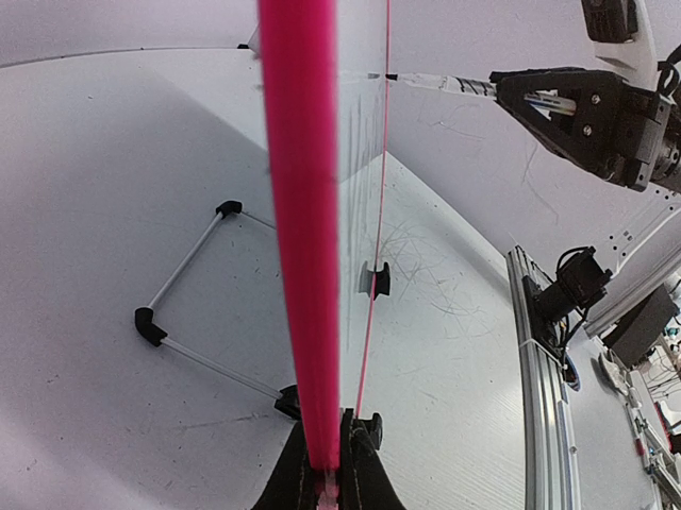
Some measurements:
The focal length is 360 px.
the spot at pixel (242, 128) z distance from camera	43.7 cm
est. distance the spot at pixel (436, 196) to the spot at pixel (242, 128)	41.6 cm
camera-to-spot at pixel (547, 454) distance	31.4 cm
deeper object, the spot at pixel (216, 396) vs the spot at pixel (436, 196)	the spot at pixel (436, 196)
